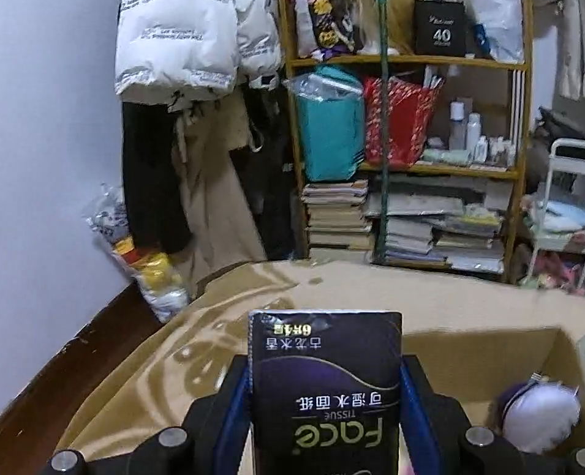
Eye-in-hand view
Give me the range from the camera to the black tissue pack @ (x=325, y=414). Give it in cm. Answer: 9.6 centimeters
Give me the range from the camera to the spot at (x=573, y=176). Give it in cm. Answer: 94.9 centimeters
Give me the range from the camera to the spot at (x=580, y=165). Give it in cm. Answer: 72.8 centimeters
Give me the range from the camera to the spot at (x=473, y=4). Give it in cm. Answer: 81.3 centimeters
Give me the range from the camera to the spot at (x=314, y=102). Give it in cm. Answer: 97.0 centimeters
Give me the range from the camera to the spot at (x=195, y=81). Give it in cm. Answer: 74.4 centimeters
